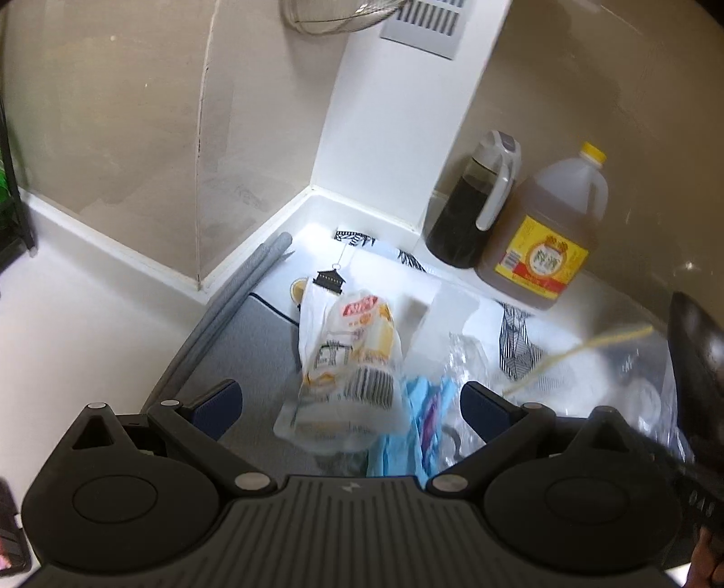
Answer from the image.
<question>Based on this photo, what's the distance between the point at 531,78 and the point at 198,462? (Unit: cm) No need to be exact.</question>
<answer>roughly 54 cm</answer>
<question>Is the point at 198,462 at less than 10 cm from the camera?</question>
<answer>Yes</answer>
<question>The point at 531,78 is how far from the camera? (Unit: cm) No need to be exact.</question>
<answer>It's 35 cm away.</answer>
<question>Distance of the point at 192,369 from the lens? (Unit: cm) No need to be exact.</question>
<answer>I'd say 24 cm.</answer>
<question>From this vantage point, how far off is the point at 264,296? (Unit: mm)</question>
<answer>306 mm from the camera.</answer>
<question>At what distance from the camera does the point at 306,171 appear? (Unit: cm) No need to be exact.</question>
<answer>Looks like 37 cm.</answer>
